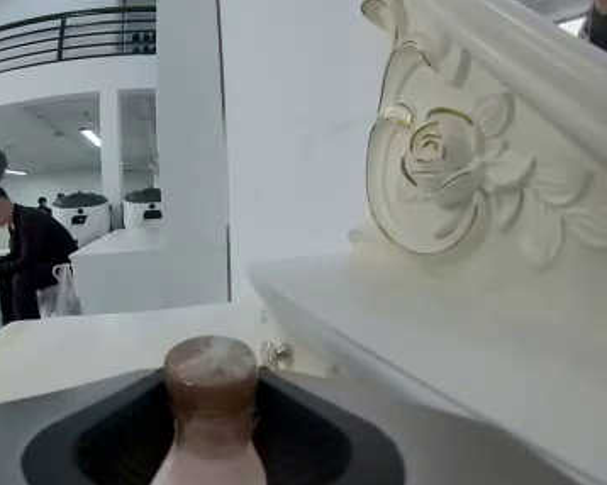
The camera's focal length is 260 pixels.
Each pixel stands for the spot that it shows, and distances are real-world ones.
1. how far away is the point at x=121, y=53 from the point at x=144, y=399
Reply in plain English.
Roughly 3.66 m in a straight line.
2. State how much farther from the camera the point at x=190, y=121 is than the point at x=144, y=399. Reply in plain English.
Roughly 0.74 m.
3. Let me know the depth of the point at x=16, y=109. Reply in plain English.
Depth: 1.58 m.
